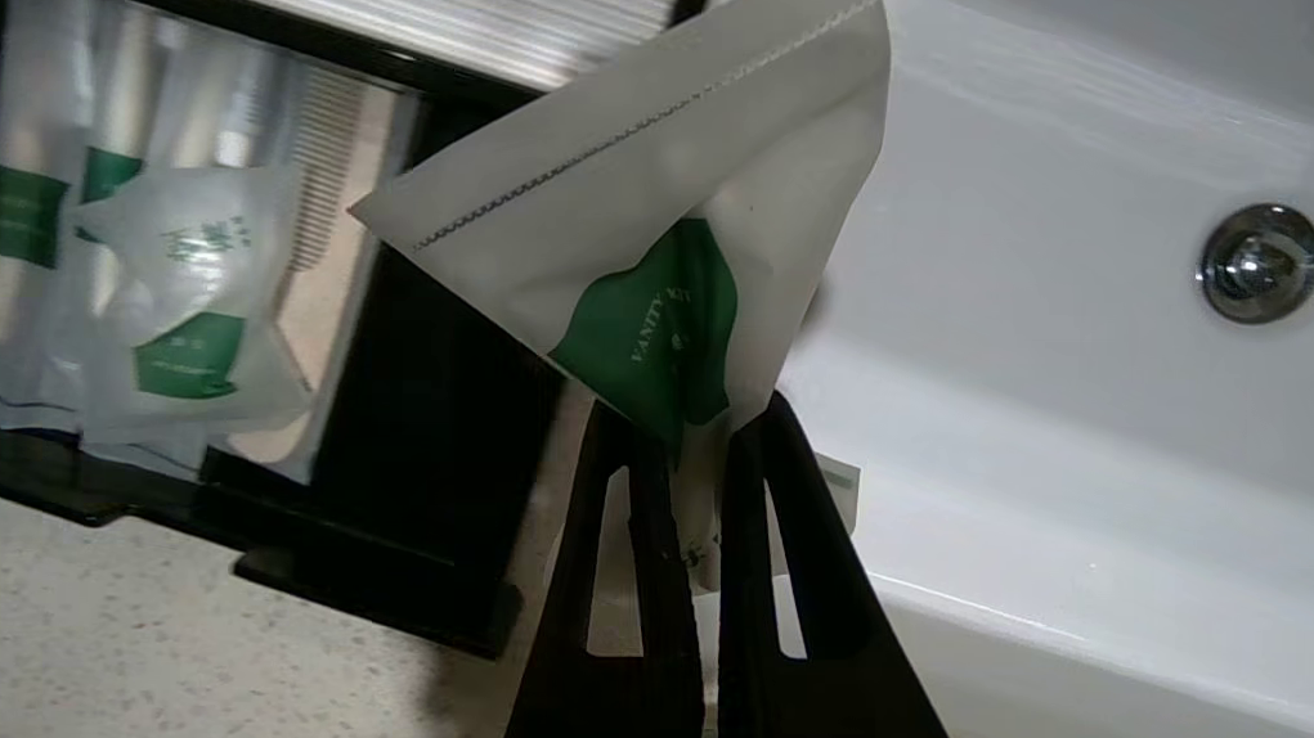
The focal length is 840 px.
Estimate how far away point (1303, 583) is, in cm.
40.0
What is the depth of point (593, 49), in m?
0.211
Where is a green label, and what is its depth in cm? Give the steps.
Location: (182, 364)
Endpoints: (134, 351), (234, 357)
Span in pixels = √((234 - 134)² + (357 - 351)²) = 100 px
Real span ≈ 2.8 cm
Distance from the camera = focal length × real span / span in pixels = 840 × 2.8 / 100 = 23.5 cm
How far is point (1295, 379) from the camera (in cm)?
37.7
